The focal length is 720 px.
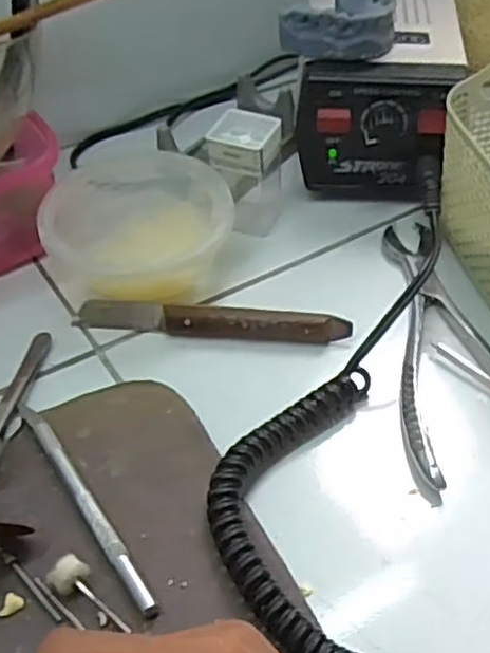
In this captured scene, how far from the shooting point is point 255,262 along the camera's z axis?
45.5cm

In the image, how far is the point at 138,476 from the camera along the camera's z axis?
0.341 meters

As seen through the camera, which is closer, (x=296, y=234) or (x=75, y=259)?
(x=75, y=259)

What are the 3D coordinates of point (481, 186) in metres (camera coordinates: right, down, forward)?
(0.123, -0.072, 0.377)

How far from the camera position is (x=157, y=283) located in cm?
42.5

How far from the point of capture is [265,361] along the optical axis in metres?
0.395

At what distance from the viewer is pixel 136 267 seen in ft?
1.378

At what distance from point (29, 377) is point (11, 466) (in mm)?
52

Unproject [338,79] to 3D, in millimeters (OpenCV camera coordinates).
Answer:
(55, -139, 438)

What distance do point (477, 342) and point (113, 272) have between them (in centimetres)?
20.3

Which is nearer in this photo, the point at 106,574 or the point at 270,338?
the point at 106,574

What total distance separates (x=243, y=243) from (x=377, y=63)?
12.8cm

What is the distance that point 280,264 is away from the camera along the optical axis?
0.458 m

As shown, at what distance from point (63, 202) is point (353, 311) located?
0.175 meters

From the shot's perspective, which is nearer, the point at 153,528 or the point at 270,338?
the point at 153,528

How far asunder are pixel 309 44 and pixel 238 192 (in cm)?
9.7

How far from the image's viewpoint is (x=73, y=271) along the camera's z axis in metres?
0.417

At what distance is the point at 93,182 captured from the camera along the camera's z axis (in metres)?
0.457

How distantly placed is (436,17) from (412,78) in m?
0.068

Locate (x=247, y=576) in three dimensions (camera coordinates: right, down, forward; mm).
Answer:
(1, 104, 291)

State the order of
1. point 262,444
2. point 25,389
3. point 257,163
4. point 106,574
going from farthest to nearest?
point 257,163 > point 25,389 > point 262,444 > point 106,574

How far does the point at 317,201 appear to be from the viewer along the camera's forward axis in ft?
1.576

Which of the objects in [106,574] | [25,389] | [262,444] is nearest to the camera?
[106,574]
